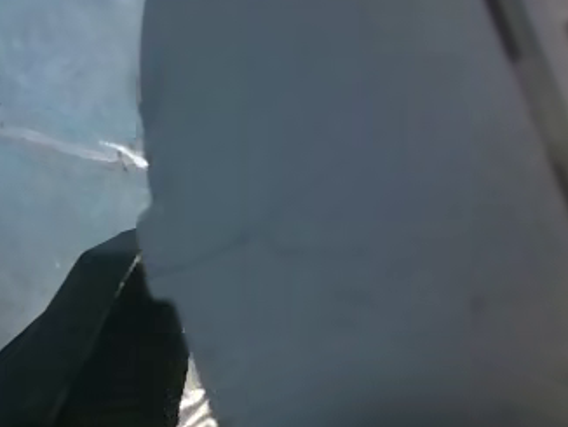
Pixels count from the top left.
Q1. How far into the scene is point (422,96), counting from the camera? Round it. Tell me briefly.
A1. Estimated at 2 in.

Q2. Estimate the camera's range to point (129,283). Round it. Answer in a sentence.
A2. The camera is 3 in from point (129,283).

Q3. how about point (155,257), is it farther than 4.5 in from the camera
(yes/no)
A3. No.

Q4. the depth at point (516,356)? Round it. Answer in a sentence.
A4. The depth is 2 in.

